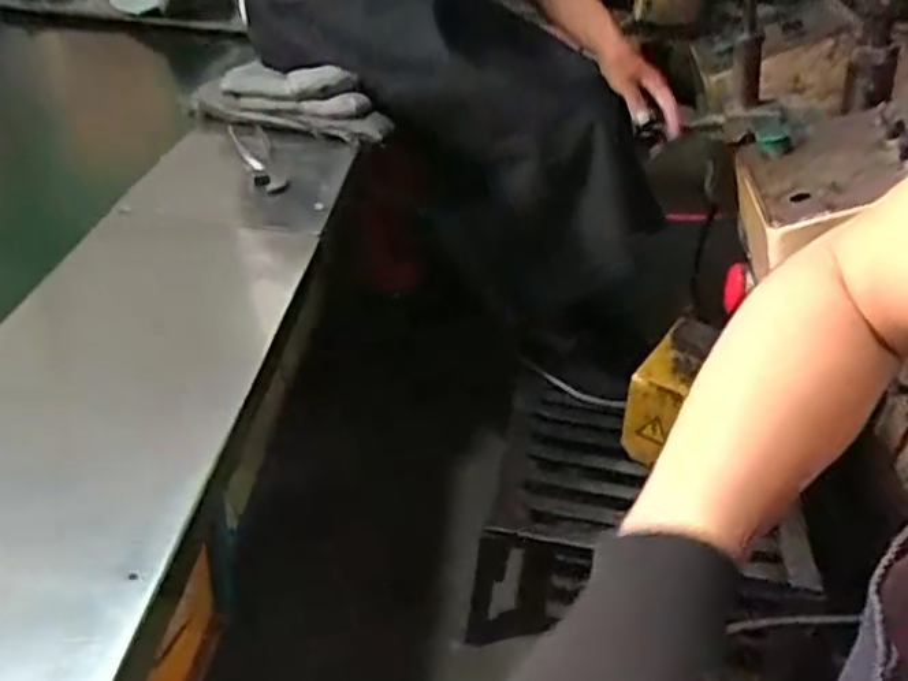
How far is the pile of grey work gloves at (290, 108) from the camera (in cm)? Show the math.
Endpoints: (192, 94), (393, 129)
True size ≈ 27.3 cm
Size in pixels = √((393 − 192)² + (129 − 94)²) = 204 px
Focal length ≈ 840 px
Distance from the camera = focal length × true size ÷ size in pixels = 840 × 27.3 ÷ 204 = 112.4 cm
